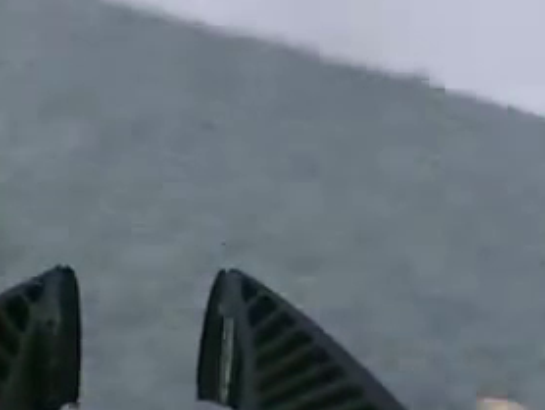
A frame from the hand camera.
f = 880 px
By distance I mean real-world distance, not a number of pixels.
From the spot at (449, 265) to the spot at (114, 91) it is 17.1cm.
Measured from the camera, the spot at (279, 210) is 40.0cm away.
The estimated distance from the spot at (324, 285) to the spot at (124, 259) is 8.6cm.
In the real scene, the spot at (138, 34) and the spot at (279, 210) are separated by 11.7cm, point to point.
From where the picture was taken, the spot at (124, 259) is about 35.9cm away.
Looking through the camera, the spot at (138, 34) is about 43.4cm away.
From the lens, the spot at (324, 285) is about 38.5cm away.
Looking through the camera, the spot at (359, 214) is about 41.4cm away.
